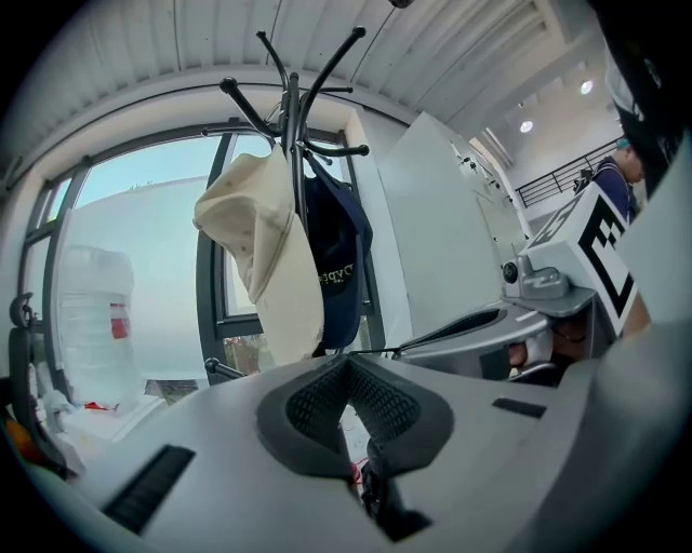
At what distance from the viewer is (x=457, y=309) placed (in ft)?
1.673

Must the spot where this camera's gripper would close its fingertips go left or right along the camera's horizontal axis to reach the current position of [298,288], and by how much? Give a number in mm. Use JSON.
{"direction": "left", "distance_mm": 46}

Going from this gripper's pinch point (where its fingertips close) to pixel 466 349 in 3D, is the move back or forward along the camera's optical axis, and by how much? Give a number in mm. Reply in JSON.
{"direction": "back", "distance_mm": 37}

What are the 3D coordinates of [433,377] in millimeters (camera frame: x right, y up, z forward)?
(40, -47, 63)

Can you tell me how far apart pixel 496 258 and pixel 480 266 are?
5.7 cm

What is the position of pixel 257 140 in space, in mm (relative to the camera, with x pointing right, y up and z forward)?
(-694, 1071, 973)

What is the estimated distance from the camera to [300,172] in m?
0.183

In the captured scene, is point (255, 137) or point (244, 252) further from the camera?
point (255, 137)

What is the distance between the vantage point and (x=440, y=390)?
52 mm

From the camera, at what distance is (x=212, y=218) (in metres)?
0.131

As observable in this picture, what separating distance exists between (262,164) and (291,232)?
12.2 centimetres

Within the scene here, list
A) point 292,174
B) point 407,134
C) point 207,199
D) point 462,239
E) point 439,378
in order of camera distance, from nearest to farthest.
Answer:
point 439,378 < point 207,199 < point 292,174 < point 462,239 < point 407,134

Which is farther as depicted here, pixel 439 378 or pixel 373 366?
pixel 373 366

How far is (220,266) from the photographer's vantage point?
0.704m

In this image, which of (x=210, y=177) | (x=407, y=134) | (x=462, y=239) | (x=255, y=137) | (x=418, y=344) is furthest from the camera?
(x=255, y=137)

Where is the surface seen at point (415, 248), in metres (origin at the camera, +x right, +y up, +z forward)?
(0.306, 0.119, 0.675)

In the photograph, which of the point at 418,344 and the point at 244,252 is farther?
the point at 244,252

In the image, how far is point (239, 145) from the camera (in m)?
0.908

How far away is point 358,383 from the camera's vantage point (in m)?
0.087

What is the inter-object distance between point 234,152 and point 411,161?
47.19 inches

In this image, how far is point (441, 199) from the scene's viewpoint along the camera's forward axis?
0.522 m

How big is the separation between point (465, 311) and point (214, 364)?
2.177 feet

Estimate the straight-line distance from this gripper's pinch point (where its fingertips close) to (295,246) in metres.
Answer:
0.095

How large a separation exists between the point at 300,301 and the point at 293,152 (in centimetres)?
20.3

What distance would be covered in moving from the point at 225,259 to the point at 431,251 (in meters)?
0.990

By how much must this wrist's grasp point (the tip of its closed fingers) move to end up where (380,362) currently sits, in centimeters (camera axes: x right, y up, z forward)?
(1.3, 0.1, -1.8)

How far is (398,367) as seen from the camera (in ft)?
0.268
